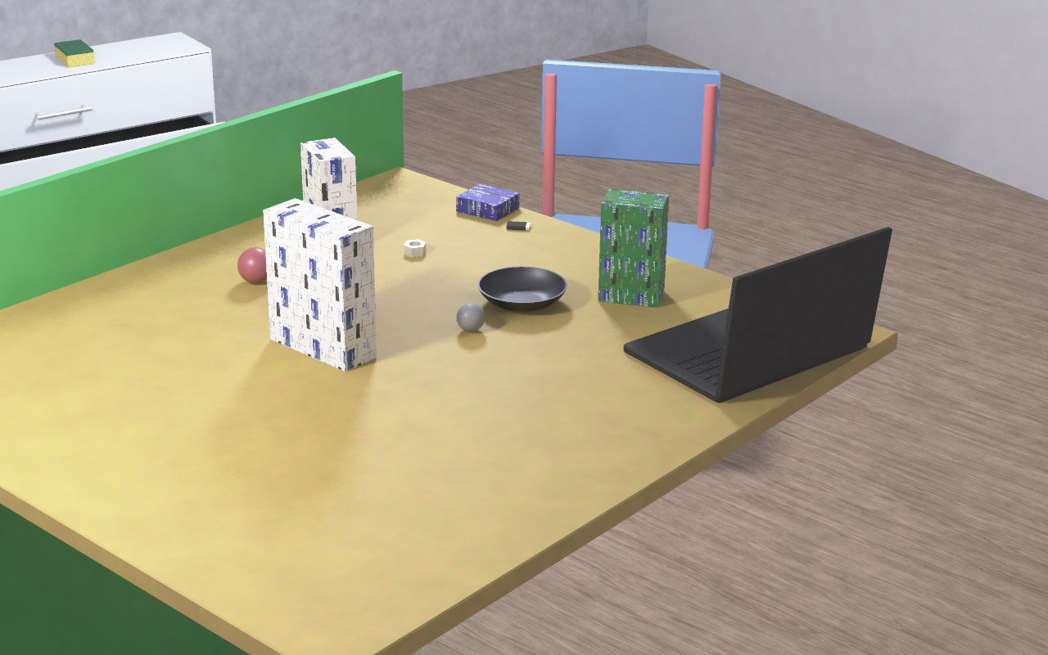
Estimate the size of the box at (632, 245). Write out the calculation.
Real size ≈ 17.3 cm
Opposite edges: (630, 304), (635, 191)
Apparent size = sqrt((635 - 630)^2 + (304 - 191)^2) = 113 px
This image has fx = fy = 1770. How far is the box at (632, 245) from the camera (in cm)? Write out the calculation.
Distance = focal length * real size / apparent size = 1770 * 17.3 / 113 = 271.0 cm
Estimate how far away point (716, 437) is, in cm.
233.0
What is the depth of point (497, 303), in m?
2.652
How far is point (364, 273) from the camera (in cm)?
245.9
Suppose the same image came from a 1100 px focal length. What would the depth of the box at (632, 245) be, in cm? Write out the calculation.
Distance = focal length * real size / apparent size = 1100 * 17.3 / 113 = 168.4 cm
